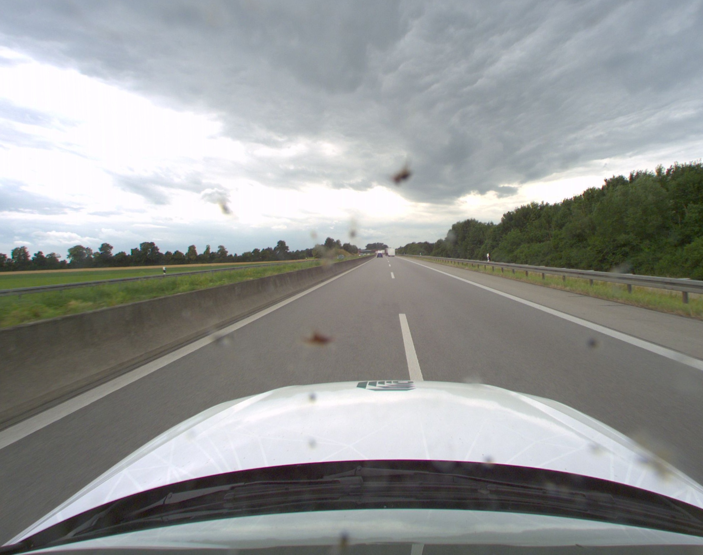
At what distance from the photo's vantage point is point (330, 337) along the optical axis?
21.1 ft

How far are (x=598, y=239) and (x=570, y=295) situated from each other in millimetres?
40733

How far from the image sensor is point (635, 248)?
35.4m

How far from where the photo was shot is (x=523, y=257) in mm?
62753

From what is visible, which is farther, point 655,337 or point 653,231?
point 653,231

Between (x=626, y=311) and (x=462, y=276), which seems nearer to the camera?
(x=626, y=311)

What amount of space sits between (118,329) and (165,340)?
855 mm

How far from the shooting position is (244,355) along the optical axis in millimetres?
5515

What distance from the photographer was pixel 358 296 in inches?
479

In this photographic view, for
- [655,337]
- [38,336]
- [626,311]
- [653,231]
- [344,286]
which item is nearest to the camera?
[38,336]

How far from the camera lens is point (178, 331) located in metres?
6.47

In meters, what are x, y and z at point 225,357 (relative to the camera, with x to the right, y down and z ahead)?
(-1.83, 1.16, 5.43)

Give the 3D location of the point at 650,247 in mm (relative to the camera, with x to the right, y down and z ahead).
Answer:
(30978, -3052, 33131)

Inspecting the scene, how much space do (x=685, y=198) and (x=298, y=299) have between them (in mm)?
41509

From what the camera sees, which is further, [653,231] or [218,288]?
[653,231]

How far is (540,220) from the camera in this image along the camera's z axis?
69.0 meters

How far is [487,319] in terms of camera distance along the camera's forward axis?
745cm

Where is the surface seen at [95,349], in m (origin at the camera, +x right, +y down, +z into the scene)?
(-3.29, 0.90, 4.88)

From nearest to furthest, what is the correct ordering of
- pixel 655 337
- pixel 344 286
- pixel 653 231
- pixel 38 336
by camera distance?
pixel 38 336 → pixel 655 337 → pixel 344 286 → pixel 653 231

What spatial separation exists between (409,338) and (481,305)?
4.31 m

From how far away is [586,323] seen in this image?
6797 millimetres

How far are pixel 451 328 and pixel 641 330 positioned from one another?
3.36m

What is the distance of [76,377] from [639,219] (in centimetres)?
4476
